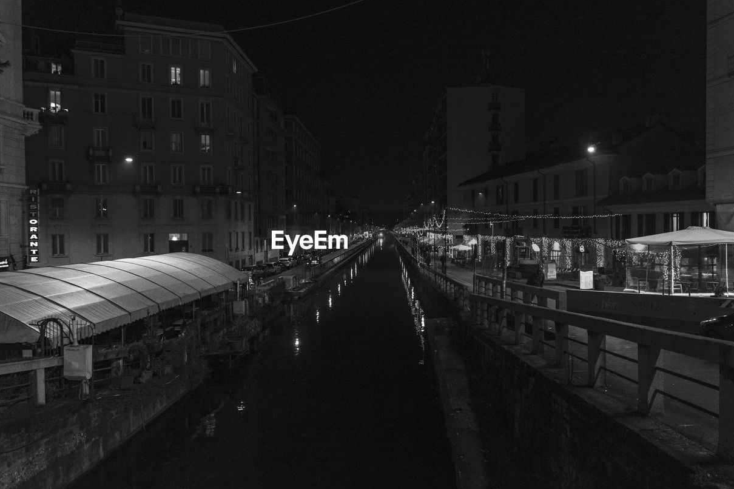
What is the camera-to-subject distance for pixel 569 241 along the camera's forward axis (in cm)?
3827

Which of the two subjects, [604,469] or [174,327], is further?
[174,327]

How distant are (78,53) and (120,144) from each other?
8.02 meters

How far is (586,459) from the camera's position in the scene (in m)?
6.81

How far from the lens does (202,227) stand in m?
48.1

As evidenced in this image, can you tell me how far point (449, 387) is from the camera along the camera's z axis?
15612mm

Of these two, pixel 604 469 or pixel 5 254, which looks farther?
pixel 5 254

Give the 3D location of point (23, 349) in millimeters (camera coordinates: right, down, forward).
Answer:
(-8438, 2573, 12978)

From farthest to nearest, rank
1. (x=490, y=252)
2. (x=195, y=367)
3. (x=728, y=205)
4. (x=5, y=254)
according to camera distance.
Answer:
(x=490, y=252)
(x=728, y=205)
(x=5, y=254)
(x=195, y=367)

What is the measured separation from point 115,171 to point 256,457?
40.1m

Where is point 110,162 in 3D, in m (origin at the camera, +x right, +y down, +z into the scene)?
(-22.61, -7.19, 46.27)

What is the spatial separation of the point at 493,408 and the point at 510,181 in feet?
146

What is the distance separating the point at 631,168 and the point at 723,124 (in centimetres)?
1154

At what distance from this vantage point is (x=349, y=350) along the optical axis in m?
26.4

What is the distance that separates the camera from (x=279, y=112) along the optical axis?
248ft

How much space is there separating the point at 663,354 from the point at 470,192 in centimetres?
5876

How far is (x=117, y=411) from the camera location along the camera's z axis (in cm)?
1261

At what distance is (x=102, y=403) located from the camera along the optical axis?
39.9 ft

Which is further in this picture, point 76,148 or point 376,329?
point 76,148

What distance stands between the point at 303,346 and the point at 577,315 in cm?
2001

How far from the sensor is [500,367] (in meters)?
12.5

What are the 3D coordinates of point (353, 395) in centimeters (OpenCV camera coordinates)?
(-49, 543, 1888)

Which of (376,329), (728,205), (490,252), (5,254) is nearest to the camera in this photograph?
(5,254)
